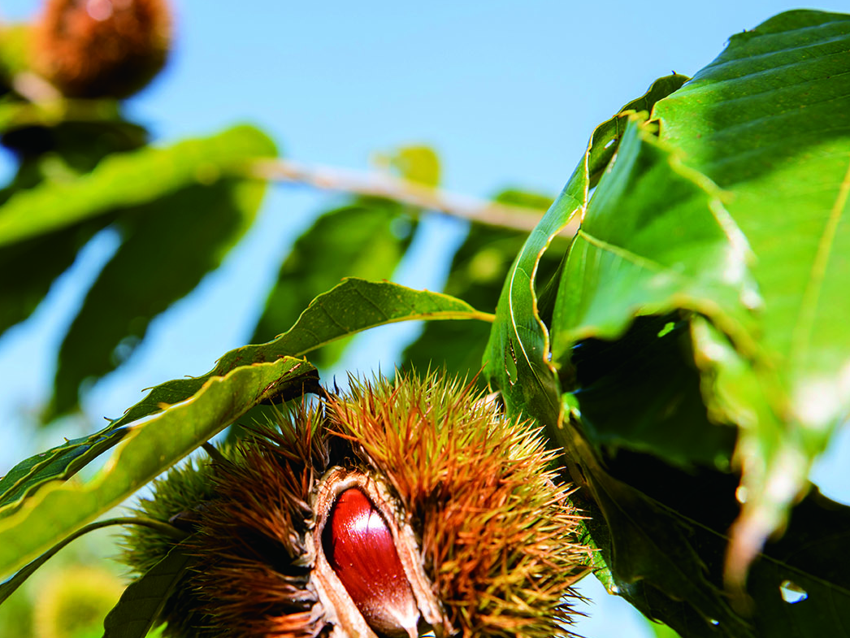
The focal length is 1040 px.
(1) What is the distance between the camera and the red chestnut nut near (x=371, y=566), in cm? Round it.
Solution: 17 centimeters
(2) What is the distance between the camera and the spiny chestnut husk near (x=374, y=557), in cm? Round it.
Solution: 17 centimeters
